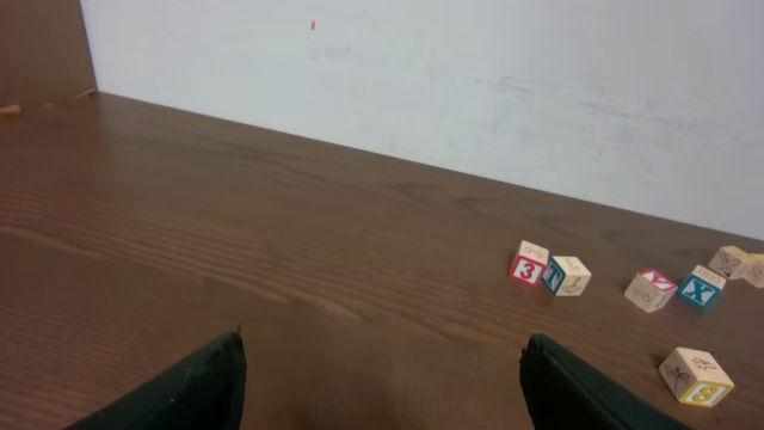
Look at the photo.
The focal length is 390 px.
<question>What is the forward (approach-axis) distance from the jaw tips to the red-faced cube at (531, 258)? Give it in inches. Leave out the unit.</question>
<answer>10.3</answer>
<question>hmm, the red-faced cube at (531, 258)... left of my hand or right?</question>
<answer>right</answer>
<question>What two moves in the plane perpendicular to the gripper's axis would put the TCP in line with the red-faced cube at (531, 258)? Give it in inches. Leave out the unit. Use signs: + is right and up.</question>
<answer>[5.8, -5.5]</answer>
